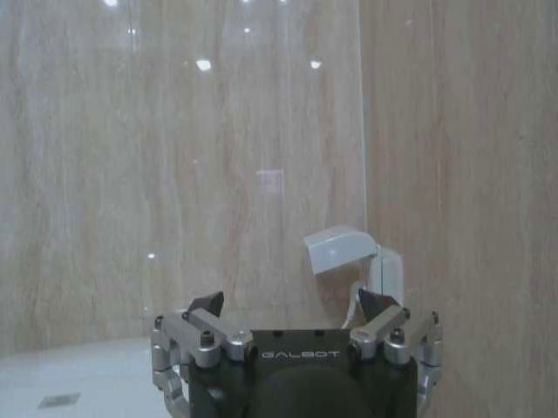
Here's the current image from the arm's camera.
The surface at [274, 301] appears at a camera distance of 55 cm.
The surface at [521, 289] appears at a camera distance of 25 cm.
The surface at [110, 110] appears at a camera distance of 56 cm.
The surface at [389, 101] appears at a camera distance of 51 cm.
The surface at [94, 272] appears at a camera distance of 54 cm.
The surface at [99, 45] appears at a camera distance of 57 cm.
